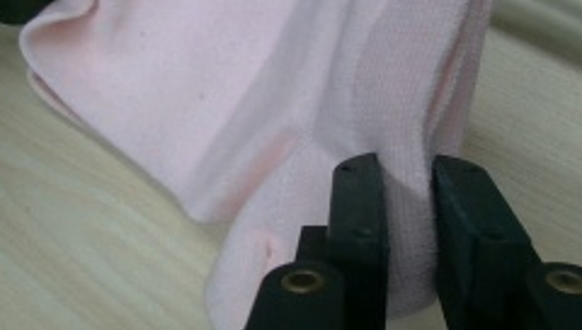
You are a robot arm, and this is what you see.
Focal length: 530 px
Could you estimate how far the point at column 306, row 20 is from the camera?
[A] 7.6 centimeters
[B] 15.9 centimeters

B

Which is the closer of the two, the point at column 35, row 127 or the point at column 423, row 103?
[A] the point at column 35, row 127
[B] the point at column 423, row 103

B

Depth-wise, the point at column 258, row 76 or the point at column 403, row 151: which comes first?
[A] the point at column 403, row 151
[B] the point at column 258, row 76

A

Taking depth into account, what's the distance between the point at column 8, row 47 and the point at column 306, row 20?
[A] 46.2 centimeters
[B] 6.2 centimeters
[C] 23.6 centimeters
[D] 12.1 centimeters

D

